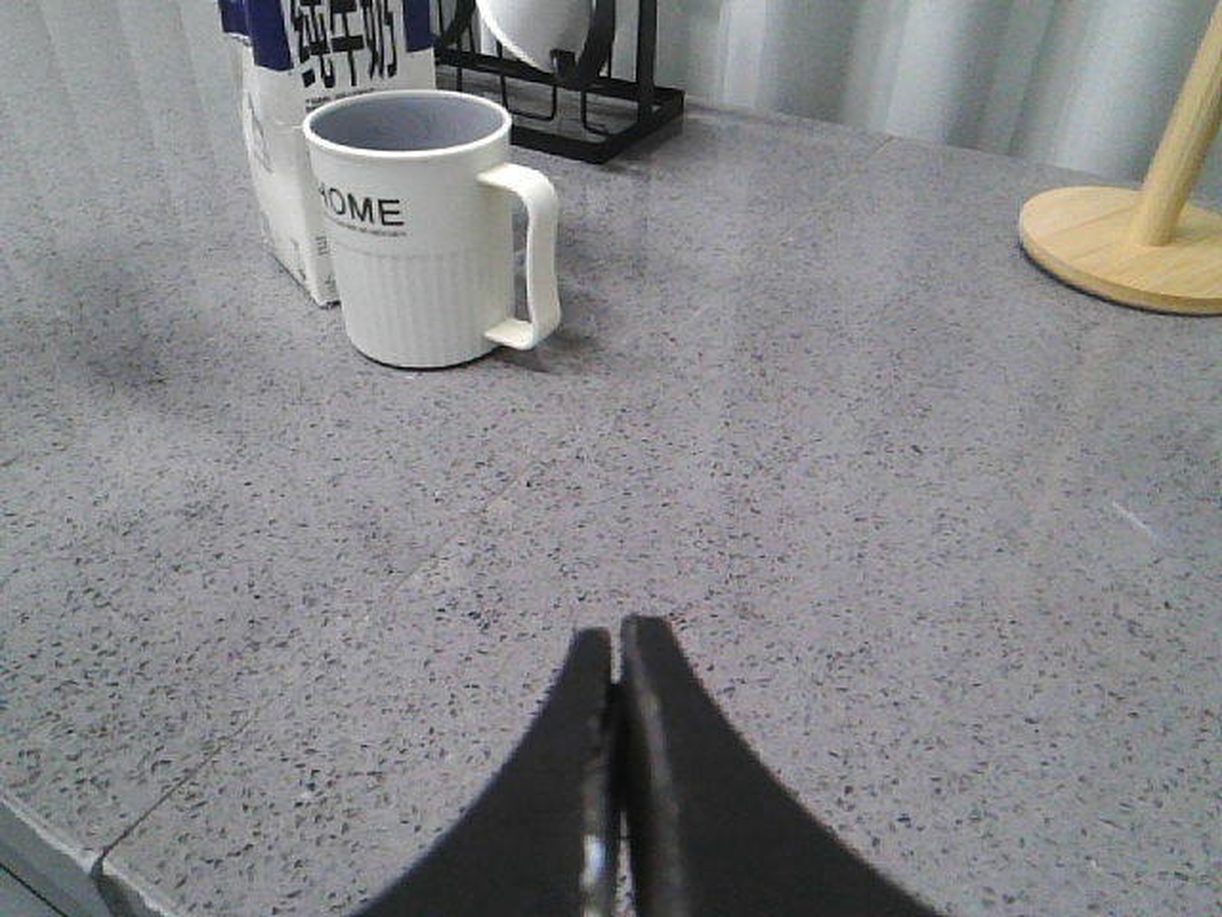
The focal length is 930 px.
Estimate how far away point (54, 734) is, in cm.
25.0
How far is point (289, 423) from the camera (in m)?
0.365
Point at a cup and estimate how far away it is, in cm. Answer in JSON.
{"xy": [417, 176], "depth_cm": 33.6}
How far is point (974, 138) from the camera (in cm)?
64.7
